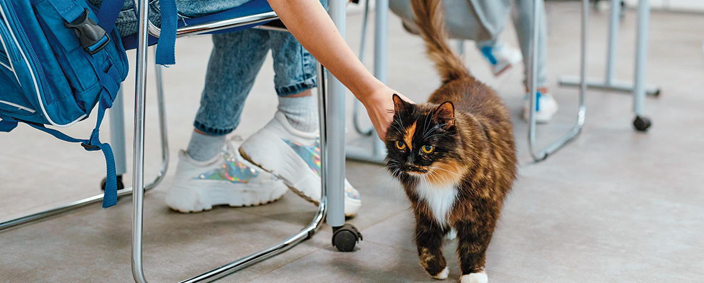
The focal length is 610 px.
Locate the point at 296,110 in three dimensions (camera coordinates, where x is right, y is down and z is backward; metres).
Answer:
(-0.13, -0.07, -1.39)

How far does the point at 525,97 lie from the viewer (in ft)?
7.52

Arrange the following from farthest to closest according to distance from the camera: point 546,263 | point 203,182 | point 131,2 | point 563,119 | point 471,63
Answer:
point 471,63 > point 563,119 > point 203,182 > point 546,263 > point 131,2

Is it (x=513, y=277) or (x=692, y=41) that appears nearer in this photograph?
(x=513, y=277)

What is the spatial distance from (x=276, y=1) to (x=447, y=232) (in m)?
0.51

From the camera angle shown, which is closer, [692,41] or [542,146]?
[542,146]

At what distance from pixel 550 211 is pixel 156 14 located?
3.24 ft

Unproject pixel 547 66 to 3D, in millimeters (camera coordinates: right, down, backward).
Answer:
(1038, -399, -3221)

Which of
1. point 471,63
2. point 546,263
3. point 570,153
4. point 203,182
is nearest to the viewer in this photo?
point 546,263

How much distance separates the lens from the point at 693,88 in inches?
107

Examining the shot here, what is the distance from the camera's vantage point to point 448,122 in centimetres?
95

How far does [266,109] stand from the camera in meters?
2.41

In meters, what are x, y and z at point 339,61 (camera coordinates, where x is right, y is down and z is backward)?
(-0.02, -0.13, -1.00)

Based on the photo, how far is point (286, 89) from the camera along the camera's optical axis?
139 centimetres

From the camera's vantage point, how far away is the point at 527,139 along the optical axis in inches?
72.4

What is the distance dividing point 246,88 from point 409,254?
1.79 ft

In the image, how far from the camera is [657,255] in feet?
3.97

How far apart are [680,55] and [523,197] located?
2475 mm

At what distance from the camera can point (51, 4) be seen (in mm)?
804

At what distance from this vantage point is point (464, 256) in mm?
1071

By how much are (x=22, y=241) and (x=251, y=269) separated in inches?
20.5

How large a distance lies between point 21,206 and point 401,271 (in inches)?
37.7
